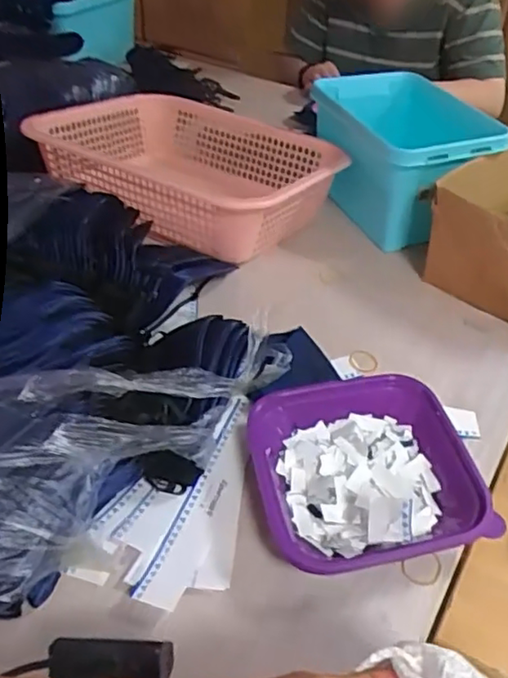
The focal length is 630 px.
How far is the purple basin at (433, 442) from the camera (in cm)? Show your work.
Edge pixels: (260, 505), (471, 456)
Physical size ≈ 18.9 cm
Size in pixels = sqrt((471 - 260)^2 + (505 - 456)^2) = 217 px
Depth = focal length * physical size / size in pixels = 630 * 18.9 / 217 = 54.9 cm
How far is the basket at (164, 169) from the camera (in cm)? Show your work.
Edge pixels: (21, 125), (315, 214)
Physical size ≈ 43.5 cm
Size in pixels = sqrt((315 - 21)^2 + (214 - 125)^2) = 307 px
Depth = focal length * physical size / size in pixels = 630 * 43.5 / 307 = 89.3 cm
